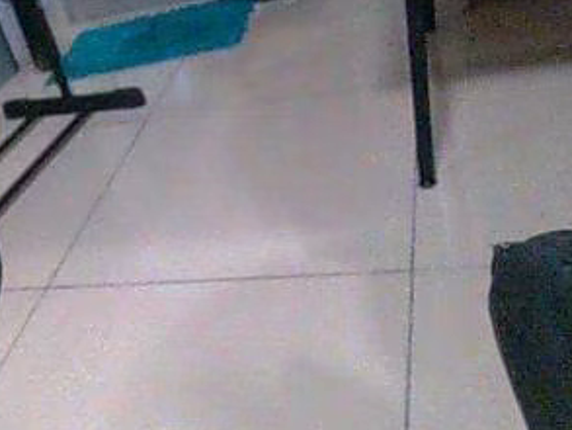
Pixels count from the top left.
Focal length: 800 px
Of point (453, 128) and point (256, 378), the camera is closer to point (256, 378).
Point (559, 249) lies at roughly 96 mm from the camera.
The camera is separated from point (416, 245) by 1093 mm.
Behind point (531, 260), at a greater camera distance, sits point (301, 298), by 956 mm.
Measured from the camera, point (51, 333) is 1084 mm away.
